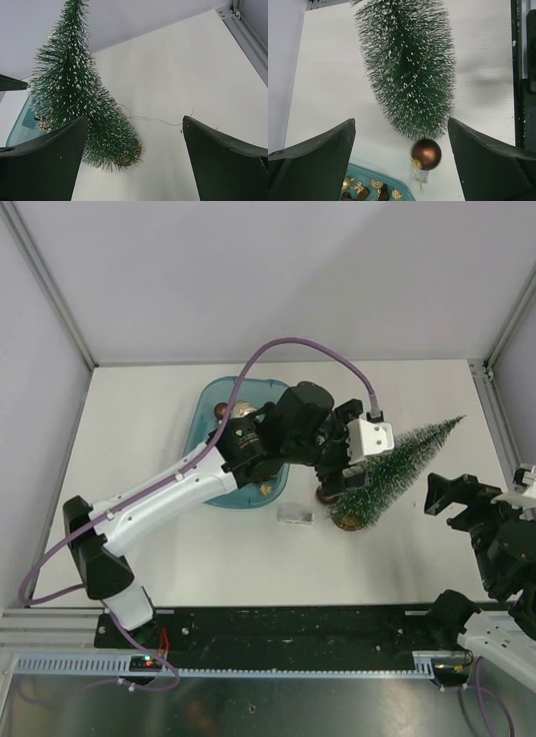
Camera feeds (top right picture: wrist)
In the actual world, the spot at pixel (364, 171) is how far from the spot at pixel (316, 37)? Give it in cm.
50.9 centimeters.
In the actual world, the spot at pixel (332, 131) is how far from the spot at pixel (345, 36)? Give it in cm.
53.0 centimeters.
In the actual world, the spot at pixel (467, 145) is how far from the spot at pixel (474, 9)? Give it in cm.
45.8 centimeters.
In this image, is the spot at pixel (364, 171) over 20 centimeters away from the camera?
Yes.
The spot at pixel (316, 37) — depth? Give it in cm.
59.8 centimeters.
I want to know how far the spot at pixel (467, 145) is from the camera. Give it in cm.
10.4 centimeters.
